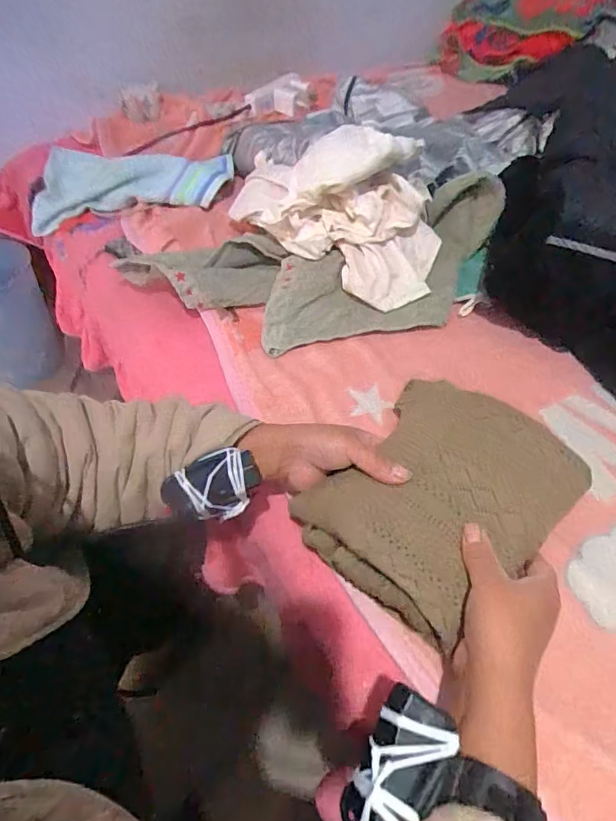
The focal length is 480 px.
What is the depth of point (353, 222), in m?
0.629
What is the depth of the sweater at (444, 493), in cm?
42.3
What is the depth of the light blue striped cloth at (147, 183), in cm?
87.1
